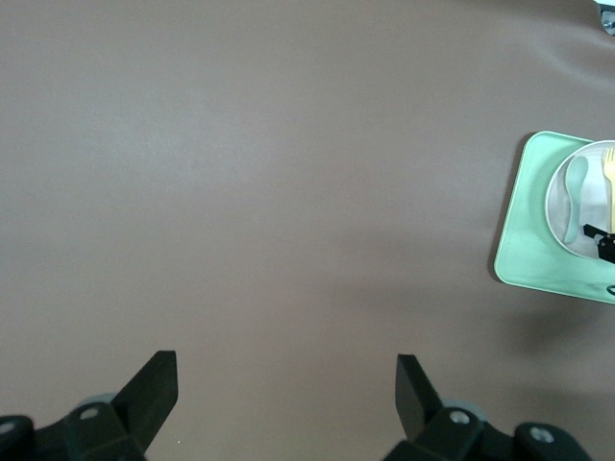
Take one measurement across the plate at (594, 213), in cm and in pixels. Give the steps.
True size ≈ 18.0 cm
Edge pixels: (576, 255), (581, 148)
Size in the image = √((581 − 576)² + (255 − 148)²) = 107 px
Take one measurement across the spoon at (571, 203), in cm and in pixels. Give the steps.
True size ≈ 14.7 cm
Edge pixels: (565, 243), (579, 156)
Size in the image = √((579 − 565)² + (243 − 156)²) = 88 px
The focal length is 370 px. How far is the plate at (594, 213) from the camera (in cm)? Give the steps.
Depth = focal length × true size ÷ size in the image = 370 × 18.0 ÷ 107 = 62.2 cm
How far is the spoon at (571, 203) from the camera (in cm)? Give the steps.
Depth = focal length × true size ÷ size in the image = 370 × 14.7 ÷ 88 = 61.8 cm
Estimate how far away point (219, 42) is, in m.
0.590
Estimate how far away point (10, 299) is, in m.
0.623
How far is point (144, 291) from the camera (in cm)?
63.1
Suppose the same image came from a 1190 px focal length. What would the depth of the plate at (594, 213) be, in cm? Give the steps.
Depth = focal length × true size ÷ size in the image = 1190 × 18.0 ÷ 107 = 200.2 cm
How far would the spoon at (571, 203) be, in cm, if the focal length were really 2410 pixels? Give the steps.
Depth = focal length × true size ÷ size in the image = 2410 × 14.7 ÷ 88 = 402.6 cm
